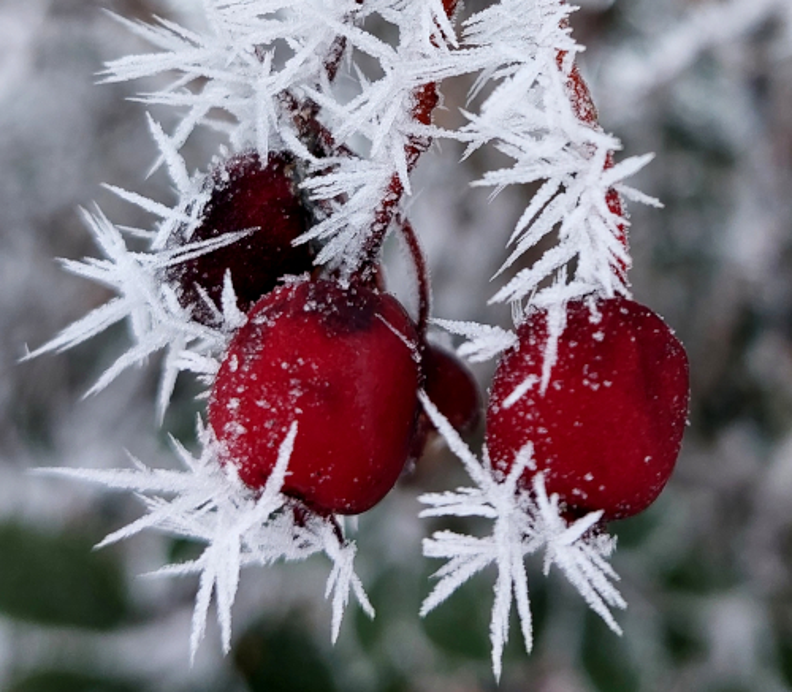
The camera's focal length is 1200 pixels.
The berry stem at (591, 117) lies at a distance from the spot at (232, 100) of about 1.9 cm.
The spot at (601, 491) lies at a distance from the spot at (582, 247) of about 1.2 cm.
The berry stem at (591, 117) has a depth from the camera of 5.6 cm.
From the viewpoint of this photo, the spot at (601, 491) is 5.6 cm away.
The range from the camera to the spot at (232, 100) is 6.3 cm.
